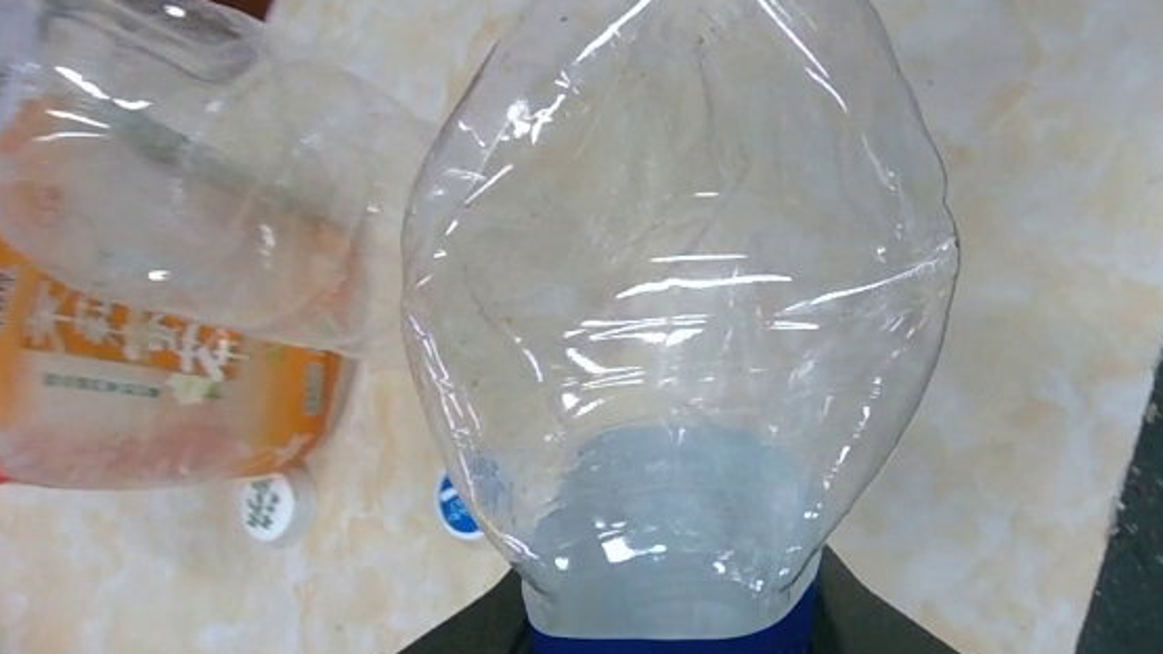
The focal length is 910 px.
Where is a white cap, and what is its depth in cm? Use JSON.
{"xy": [277, 499], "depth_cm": 34.9}
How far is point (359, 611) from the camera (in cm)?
34.0
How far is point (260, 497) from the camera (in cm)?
35.2
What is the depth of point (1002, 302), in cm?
25.1
